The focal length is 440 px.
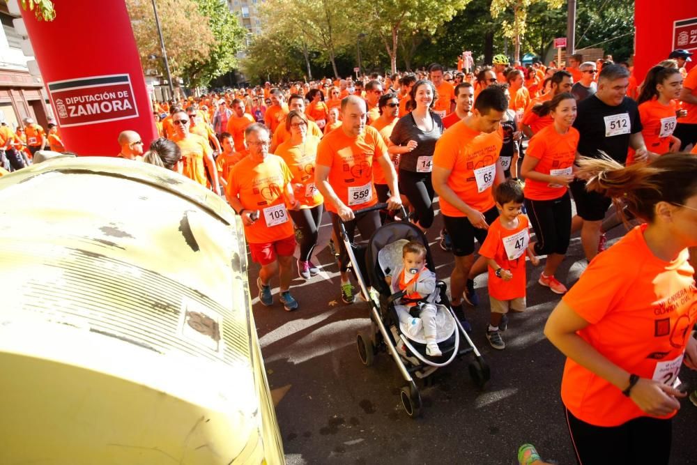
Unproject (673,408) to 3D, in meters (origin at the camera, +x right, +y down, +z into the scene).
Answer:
(1.11, 0.60, 1.51)

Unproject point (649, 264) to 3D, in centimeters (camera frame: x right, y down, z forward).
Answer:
(106, 11, 156)

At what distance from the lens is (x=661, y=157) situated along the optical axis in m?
1.62

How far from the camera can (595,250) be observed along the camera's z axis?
4367mm

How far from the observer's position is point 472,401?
9.97 ft

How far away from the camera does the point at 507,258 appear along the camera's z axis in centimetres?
350

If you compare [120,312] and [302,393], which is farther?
[302,393]

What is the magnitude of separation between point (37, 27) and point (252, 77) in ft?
196

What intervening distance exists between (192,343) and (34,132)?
15353 mm

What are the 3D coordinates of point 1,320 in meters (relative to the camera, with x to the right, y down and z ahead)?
(-0.85, 0.21, 1.08)

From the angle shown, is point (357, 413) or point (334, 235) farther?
point (334, 235)

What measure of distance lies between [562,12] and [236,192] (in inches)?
1588

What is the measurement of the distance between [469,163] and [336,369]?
77.1 inches

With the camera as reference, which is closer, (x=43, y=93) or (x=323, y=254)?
(x=323, y=254)

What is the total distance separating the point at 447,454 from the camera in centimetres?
264

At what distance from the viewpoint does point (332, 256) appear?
582cm

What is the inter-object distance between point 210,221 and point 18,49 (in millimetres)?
25944

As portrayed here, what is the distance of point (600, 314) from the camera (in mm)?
1580

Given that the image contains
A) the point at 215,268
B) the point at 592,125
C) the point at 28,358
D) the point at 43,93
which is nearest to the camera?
the point at 28,358

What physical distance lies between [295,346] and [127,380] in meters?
2.91

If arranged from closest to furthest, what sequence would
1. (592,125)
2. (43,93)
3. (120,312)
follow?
(120,312)
(592,125)
(43,93)

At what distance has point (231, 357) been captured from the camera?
4.69ft

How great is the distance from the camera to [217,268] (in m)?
2.13
